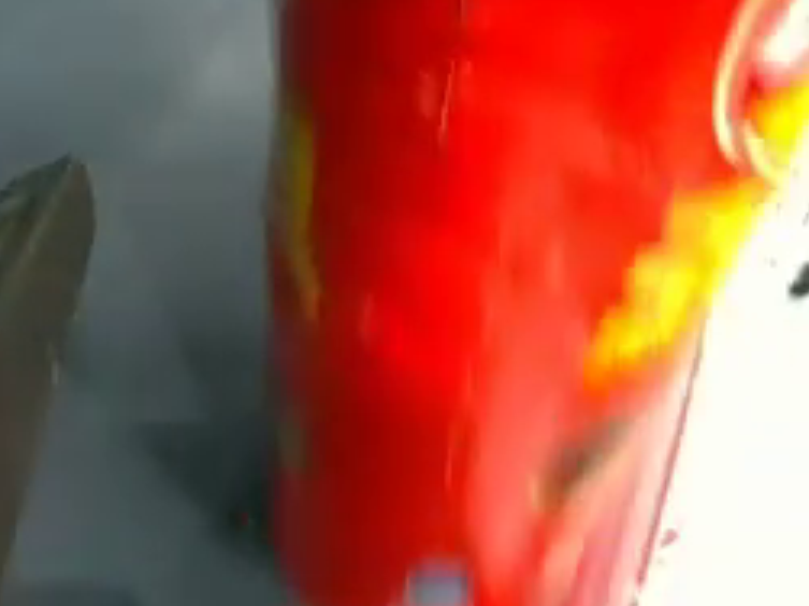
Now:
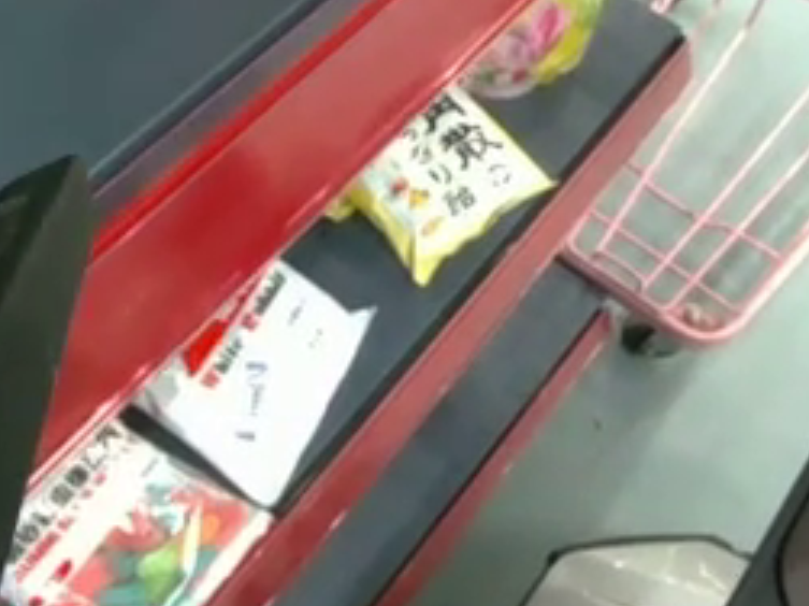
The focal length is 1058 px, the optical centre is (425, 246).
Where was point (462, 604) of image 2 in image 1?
out of view
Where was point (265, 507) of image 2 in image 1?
out of view
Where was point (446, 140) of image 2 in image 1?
hidden
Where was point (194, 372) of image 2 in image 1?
out of view
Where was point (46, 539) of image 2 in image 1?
out of view
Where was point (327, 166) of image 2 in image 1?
out of view
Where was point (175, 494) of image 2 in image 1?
out of view
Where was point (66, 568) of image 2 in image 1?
out of view
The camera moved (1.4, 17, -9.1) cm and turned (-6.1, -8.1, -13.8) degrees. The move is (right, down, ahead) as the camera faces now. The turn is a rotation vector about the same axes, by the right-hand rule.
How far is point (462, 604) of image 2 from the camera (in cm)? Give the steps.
Same point in image 1: out of view, so can't triangulate
Depth ≈ 109.7 cm
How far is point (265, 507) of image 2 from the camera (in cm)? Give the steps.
Same point in image 1: out of view, so can't triangulate
Depth ≈ 61.3 cm
